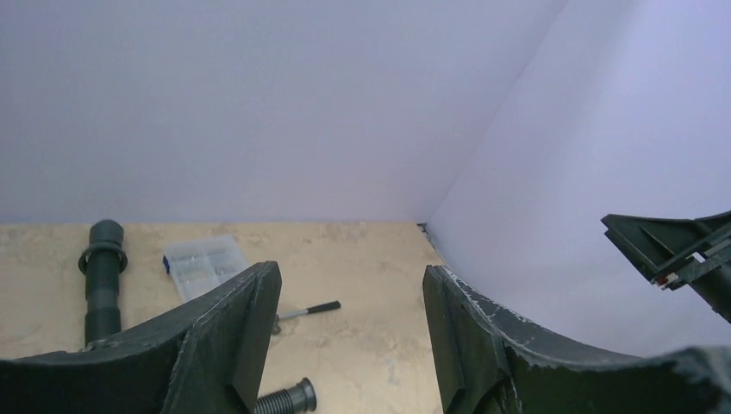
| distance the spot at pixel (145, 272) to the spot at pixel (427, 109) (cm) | 70.9 |
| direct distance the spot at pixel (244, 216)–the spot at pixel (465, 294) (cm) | 85.9 |
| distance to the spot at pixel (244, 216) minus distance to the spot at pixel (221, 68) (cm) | 24.8 |
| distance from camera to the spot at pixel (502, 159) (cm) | 101.3 |
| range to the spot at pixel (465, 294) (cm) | 10.5 |
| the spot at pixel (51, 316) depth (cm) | 57.1 |
